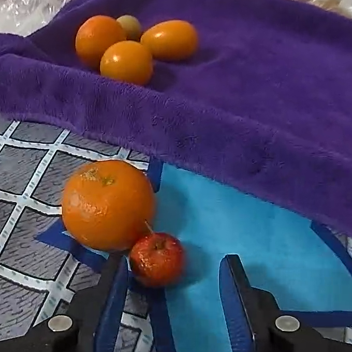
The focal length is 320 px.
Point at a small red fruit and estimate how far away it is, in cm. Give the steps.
Location: (156, 259)
Opposite edges: (157, 232), (157, 287)
Apparent span = 287 - 232 = 55 px
True span ~ 2.2 cm
Depth = focal length * true span / apparent span = 320 * 2.2 / 55 = 12.8 cm
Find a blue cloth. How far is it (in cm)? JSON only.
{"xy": [240, 244], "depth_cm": 14.1}
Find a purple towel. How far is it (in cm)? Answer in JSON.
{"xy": [271, 99], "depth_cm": 19.9}
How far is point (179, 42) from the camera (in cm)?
21.1
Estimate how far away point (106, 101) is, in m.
0.16
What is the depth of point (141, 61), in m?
0.19
